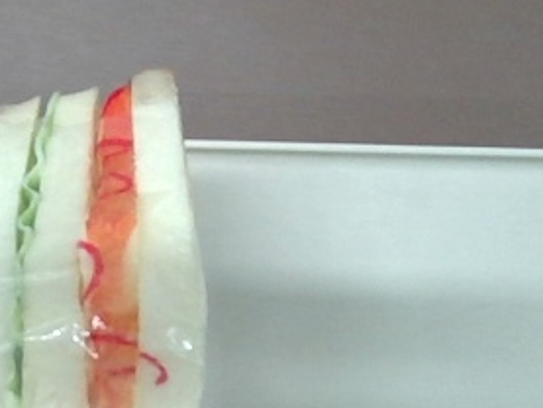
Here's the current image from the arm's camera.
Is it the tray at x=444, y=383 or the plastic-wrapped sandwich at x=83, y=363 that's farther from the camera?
The tray
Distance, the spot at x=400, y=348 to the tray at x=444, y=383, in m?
0.024 metres
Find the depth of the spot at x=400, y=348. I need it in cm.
33.5 centimetres
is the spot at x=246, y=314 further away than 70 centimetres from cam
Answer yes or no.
No
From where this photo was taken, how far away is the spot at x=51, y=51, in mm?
314 millimetres
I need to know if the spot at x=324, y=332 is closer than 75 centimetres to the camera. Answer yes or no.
Yes
